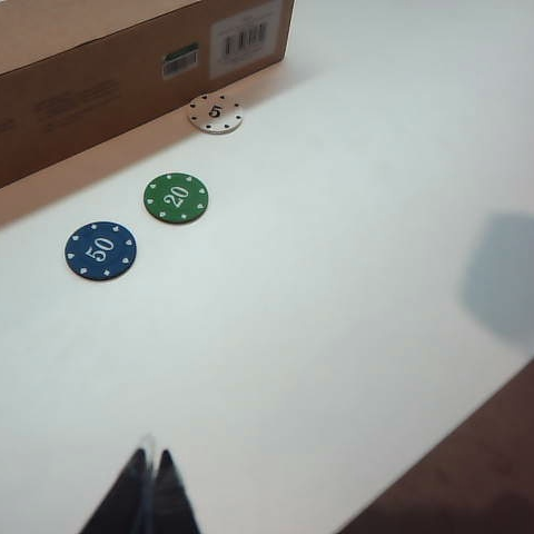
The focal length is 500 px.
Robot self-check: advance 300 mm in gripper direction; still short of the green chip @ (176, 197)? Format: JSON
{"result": false}
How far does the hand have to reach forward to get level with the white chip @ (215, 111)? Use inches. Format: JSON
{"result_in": 11.2}
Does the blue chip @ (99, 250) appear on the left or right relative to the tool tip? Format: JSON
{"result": "left"}
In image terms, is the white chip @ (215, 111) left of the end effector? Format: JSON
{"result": false}
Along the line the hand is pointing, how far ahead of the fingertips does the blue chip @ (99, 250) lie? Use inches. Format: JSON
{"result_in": 7.0}
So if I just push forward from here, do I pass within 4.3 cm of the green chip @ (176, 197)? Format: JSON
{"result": true}
